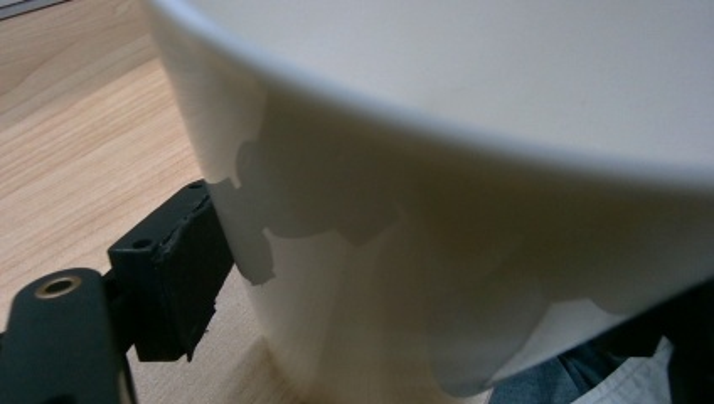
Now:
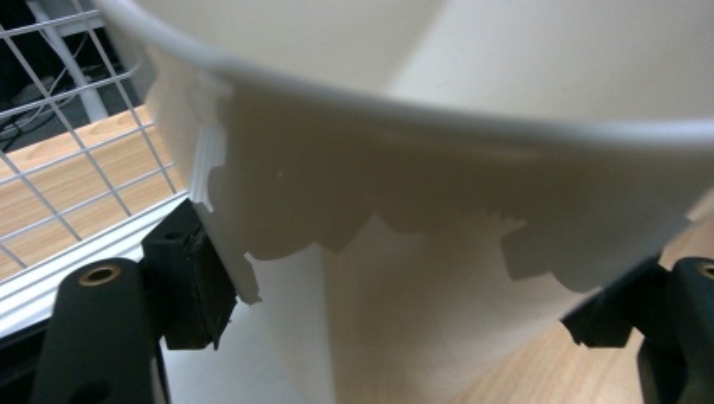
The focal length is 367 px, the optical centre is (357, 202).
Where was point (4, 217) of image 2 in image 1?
out of view
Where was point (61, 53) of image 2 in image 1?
out of view
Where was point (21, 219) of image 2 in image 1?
out of view
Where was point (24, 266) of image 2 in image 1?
out of view
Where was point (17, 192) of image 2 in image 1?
out of view
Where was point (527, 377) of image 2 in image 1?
out of view
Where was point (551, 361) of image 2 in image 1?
out of view
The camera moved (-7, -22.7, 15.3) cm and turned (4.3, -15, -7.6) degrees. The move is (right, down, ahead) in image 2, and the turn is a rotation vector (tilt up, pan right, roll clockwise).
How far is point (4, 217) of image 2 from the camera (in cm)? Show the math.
Match in image 1: out of view, so can't triangulate
Depth by eye ≈ 21.0 cm
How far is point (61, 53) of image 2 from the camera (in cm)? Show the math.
Match in image 1: out of view, so can't triangulate
Depth by eye ≈ 135.2 cm
